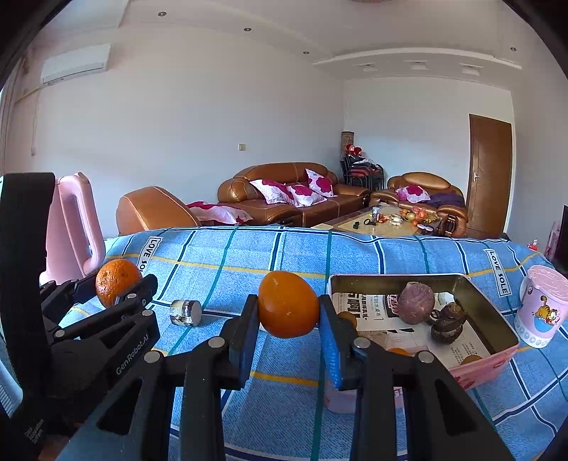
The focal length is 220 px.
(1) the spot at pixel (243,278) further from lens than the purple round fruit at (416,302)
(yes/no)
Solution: Yes.
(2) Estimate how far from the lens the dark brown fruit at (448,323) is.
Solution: Roughly 7.0 inches.
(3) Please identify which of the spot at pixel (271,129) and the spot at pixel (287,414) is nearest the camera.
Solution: The spot at pixel (287,414).
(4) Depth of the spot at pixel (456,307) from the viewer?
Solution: Roughly 7.8 inches.
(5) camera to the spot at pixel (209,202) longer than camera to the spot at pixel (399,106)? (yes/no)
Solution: No.
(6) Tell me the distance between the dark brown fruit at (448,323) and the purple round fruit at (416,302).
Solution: Roughly 1.9 inches.
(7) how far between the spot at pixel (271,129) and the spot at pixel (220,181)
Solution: Roughly 43.0 inches.
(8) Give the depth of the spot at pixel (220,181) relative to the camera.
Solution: Roughly 97.4 inches.
